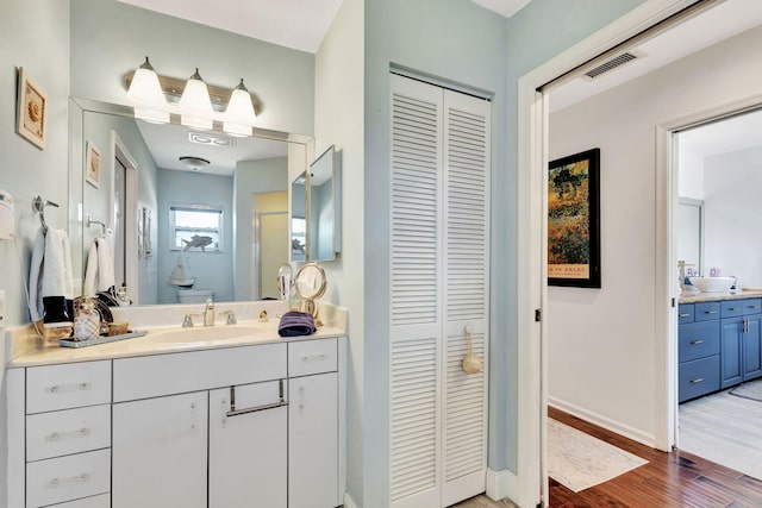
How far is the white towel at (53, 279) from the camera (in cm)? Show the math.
Edge pixels: (41, 227), (41, 319)
True span ≈ 36.2 cm
Apparent span = 319 - 227 = 92 px
Focal length ≈ 350 px
Depth = focal length × true span / apparent span = 350 × 36.2 / 92 = 137.7 cm
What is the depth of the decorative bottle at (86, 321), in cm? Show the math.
Edge pixels: (87, 297), (86, 340)
True span ≈ 18.5 cm
Apparent span = √((87 - 86)² + (340 - 297)²) = 43 px
Depth = focal length × true span / apparent span = 350 × 18.5 / 43 = 150.6 cm
